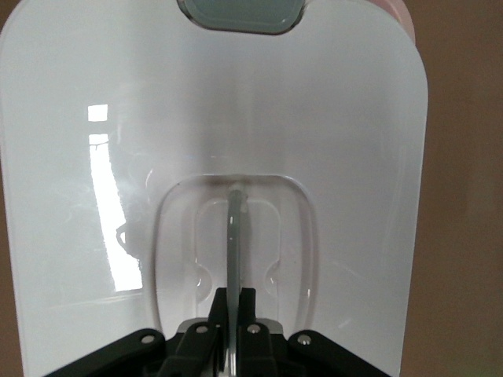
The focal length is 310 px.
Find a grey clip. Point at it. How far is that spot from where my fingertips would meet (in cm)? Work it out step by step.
Where the fingertips would meet: at (234, 307), depth ≈ 16.4 cm
Grey clip: at (240, 12), depth ≈ 18.5 cm
Forward = object depth − fingertip depth = 18.5 − 16.4 = 2.1 cm
Right of the fingertips ≈ 0.2 cm
Down from the fingertips ≈ -17.2 cm
Straight-line distance = √(forward² + right² + down²) = √(2.1² + 0.2² + (-17.2)²) = 17.3 cm
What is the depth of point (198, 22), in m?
0.188
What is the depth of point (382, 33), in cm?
21.6
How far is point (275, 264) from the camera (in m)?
0.227
